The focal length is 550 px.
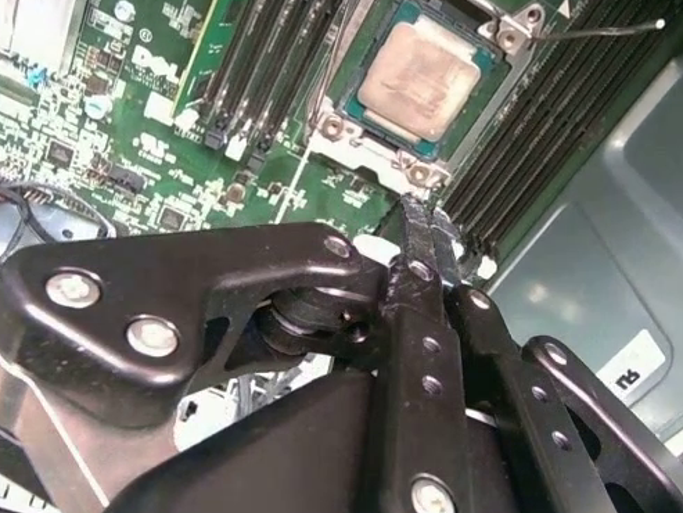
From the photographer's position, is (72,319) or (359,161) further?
(359,161)

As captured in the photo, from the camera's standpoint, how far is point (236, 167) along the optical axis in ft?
0.886

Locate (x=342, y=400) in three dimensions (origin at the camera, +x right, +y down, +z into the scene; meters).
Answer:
(0.000, 0.021, 0.080)

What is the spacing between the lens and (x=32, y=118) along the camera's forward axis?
0.859ft

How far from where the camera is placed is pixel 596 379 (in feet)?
0.370

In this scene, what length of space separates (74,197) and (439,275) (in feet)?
0.733

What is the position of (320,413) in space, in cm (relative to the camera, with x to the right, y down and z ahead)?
(-0.3, 2.2, 7.5)

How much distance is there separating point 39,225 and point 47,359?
256mm

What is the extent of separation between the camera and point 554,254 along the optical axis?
253mm

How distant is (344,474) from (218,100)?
210mm

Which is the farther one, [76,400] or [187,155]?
[187,155]

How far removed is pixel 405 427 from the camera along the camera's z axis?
7.1cm

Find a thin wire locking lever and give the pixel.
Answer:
[608, 31]

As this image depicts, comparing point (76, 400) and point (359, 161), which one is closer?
point (76, 400)

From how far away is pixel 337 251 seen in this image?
0.365 ft

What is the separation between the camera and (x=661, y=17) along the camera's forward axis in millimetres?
220

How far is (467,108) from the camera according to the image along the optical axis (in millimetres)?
248

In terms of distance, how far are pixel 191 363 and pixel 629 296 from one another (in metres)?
0.179

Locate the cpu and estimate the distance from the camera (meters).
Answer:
[421, 79], 0.233 meters
